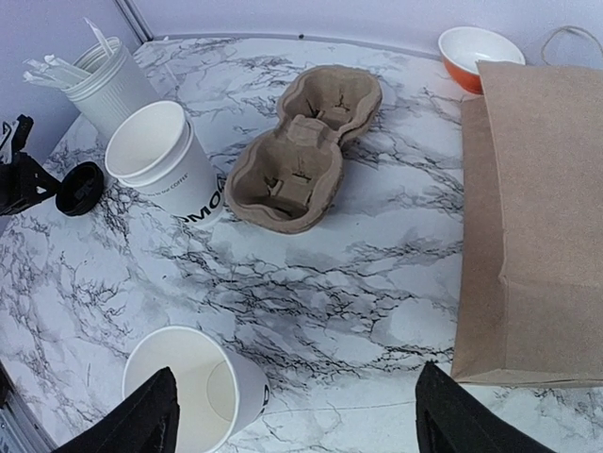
1. is it lined up with the brown pulp tray located at (284, 181) within 0.4 inches or not
no
2. Whether the brown paper bag located at (530, 330) is to the gripper's right.
yes
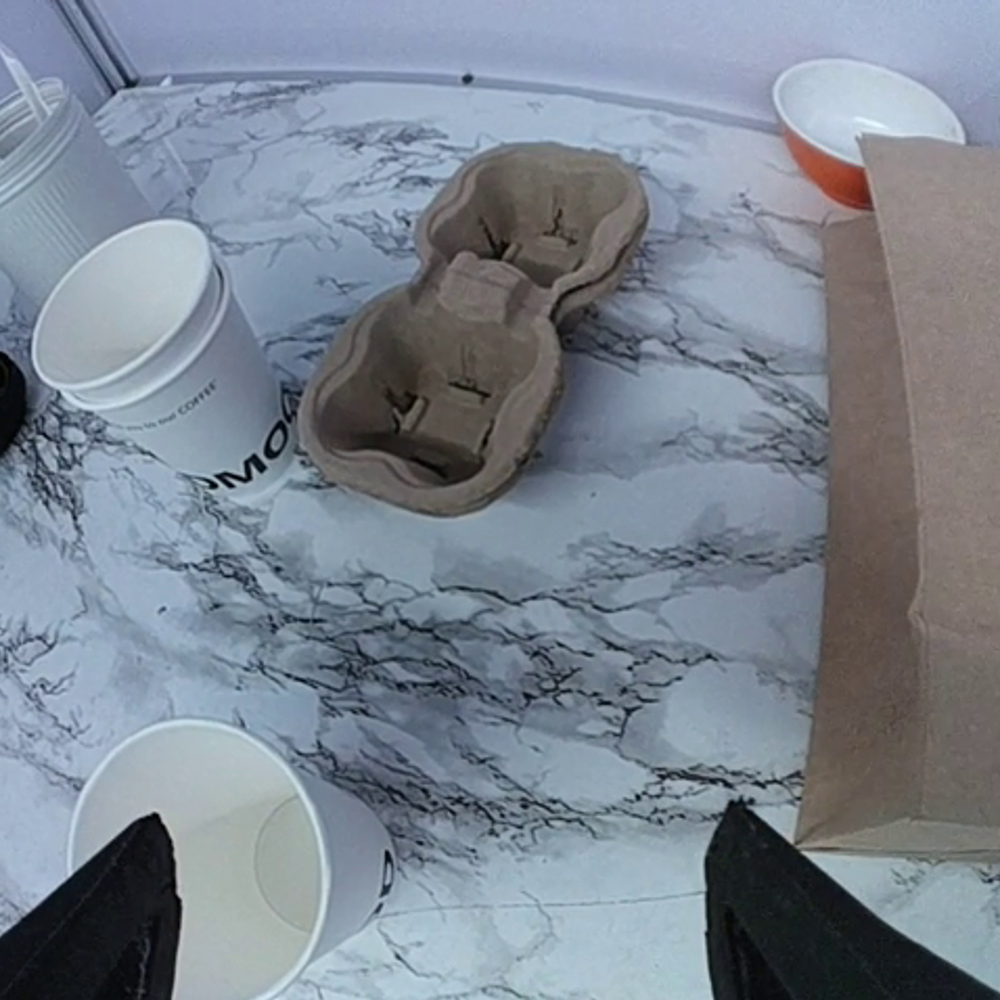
3. Whether the brown paper bag located at (965, 741) is to the gripper's right.
yes
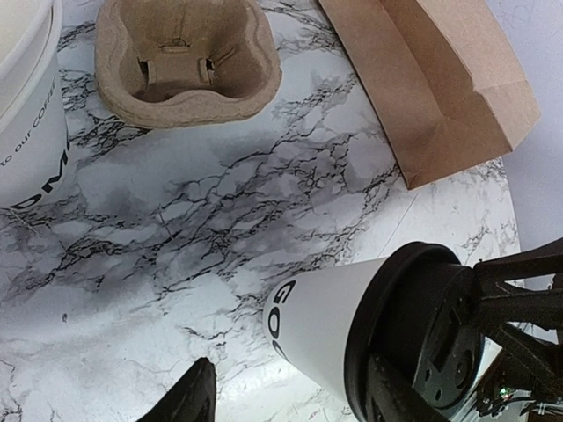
4. Whether the cup located at (33, 135) is to the gripper's right.
no
